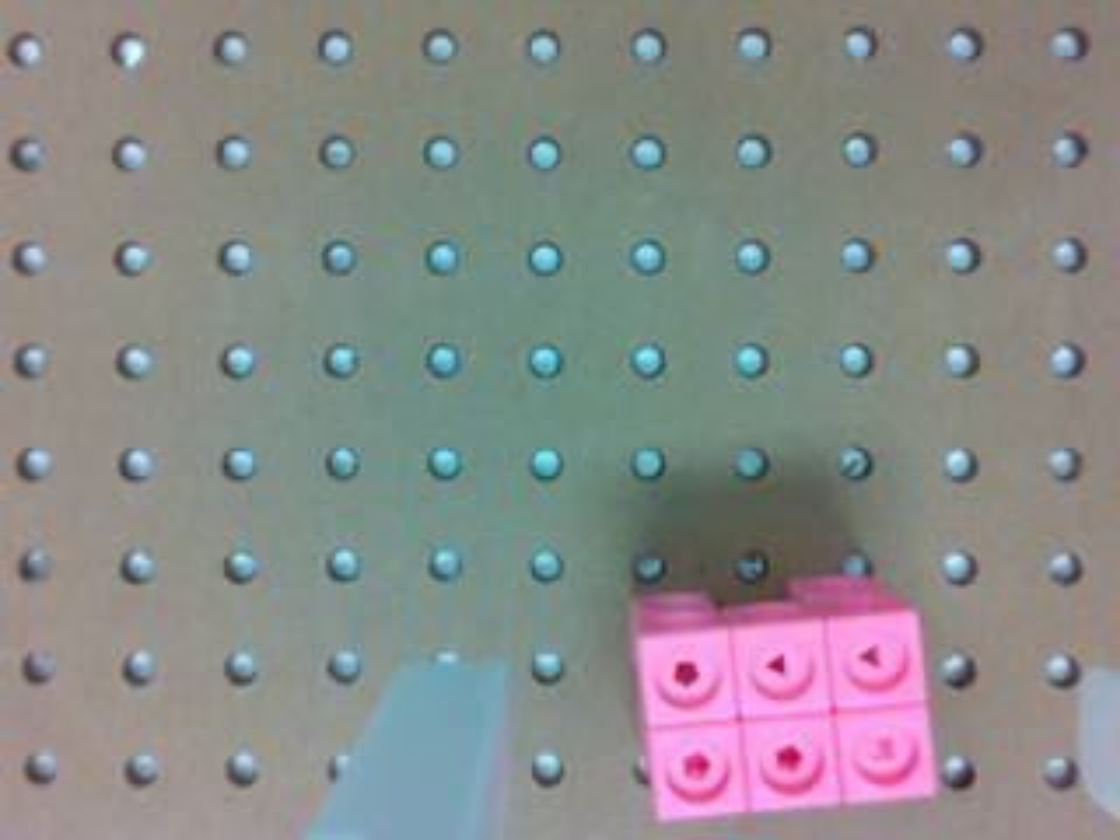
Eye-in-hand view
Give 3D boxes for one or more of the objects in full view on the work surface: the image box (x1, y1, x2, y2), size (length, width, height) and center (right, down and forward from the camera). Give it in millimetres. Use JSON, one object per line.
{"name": "pink plastic block", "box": [630, 606, 735, 728], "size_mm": [21, 20, 40], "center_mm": [26, 52, 245]}

